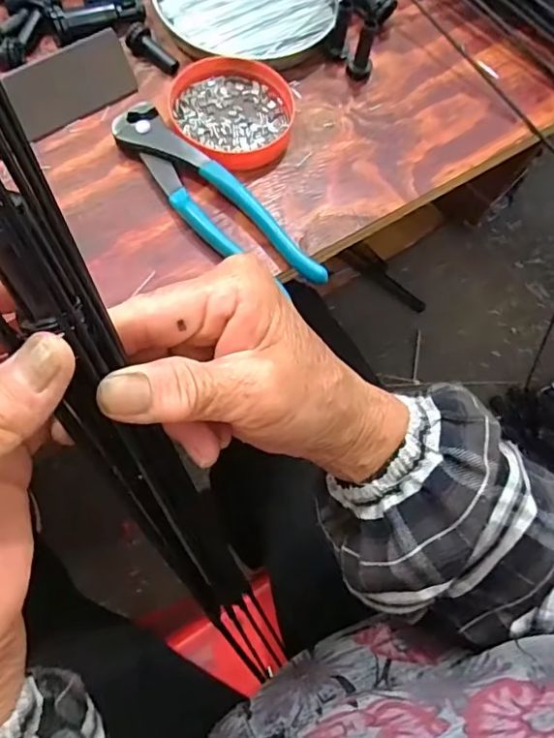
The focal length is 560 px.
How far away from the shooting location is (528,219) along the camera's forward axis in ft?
4.62

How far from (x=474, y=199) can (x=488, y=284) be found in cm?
21.1

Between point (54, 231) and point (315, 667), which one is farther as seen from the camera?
point (315, 667)

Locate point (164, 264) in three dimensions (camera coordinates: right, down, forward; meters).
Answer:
(-0.067, -0.062, 0.332)

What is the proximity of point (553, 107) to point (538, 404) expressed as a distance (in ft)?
2.60

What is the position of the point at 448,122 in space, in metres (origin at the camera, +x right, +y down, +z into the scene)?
(0.123, -0.176, 0.397)

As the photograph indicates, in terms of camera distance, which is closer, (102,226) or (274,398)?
(274,398)

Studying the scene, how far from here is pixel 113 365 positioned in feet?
0.64

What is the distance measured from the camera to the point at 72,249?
0.17m

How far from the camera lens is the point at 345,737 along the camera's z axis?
23.5 centimetres

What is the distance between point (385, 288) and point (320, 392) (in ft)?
3.60

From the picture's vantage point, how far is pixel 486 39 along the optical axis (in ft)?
1.44

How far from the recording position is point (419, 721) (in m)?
0.24

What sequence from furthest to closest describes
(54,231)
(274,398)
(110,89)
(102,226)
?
(110,89) → (102,226) → (274,398) → (54,231)

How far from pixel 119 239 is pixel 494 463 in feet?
0.80

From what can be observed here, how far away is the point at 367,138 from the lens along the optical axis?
385 mm

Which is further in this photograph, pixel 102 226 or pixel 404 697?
pixel 102 226

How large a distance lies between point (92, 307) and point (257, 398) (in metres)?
0.06

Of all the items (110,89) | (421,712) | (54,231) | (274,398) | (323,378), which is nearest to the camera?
(54,231)

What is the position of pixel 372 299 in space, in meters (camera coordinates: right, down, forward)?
(0.215, -0.156, 1.254)

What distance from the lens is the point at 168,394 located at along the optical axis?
0.20 metres

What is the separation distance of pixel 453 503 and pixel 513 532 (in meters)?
0.05

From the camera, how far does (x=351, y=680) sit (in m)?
0.33
